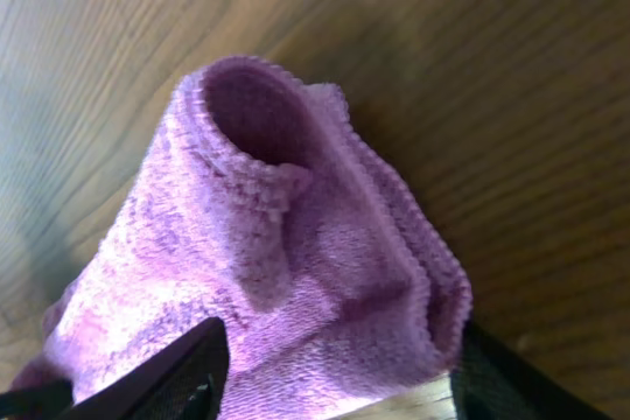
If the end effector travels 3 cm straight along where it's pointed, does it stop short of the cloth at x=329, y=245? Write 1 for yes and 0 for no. 0
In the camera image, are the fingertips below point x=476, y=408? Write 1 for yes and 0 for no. 0
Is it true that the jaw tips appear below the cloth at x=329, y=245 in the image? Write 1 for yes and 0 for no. 1
